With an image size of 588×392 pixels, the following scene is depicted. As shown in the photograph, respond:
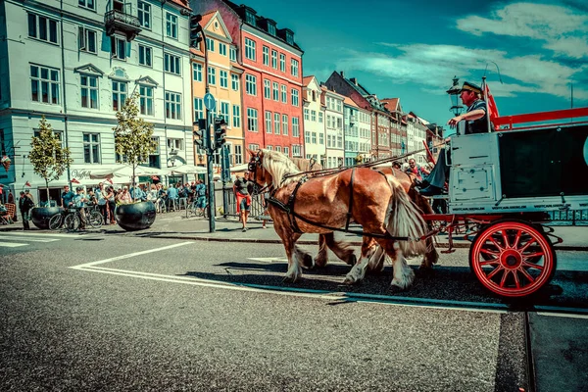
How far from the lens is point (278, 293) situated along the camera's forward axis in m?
5.86

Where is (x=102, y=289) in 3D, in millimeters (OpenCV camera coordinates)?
(-3043, 1487, 6527)

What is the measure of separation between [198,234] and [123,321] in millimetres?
8649

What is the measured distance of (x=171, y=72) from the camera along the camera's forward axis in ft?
108

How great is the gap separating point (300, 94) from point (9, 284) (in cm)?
4620

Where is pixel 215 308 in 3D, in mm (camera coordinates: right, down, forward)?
(-1012, 1439, 5270)

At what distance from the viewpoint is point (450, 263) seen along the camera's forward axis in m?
7.45

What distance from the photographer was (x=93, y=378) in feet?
11.4

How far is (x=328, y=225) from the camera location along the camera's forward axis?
6.14 m

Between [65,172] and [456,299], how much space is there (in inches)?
1023

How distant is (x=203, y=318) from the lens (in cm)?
489

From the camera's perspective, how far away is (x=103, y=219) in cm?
1875

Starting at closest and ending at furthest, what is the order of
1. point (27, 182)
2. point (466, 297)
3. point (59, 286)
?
point (466, 297) → point (59, 286) → point (27, 182)

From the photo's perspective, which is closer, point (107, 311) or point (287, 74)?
point (107, 311)

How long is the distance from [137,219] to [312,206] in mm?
10919

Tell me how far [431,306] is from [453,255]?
3.69 metres

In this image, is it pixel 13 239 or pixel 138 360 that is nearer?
pixel 138 360

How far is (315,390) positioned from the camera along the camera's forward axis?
3098 millimetres

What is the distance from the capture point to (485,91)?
5.04 m

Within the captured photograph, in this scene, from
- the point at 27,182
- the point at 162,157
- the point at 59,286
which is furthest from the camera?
the point at 162,157

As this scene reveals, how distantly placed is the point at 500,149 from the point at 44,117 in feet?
78.6

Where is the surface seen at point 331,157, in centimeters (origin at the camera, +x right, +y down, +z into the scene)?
(544, -558, 5922)
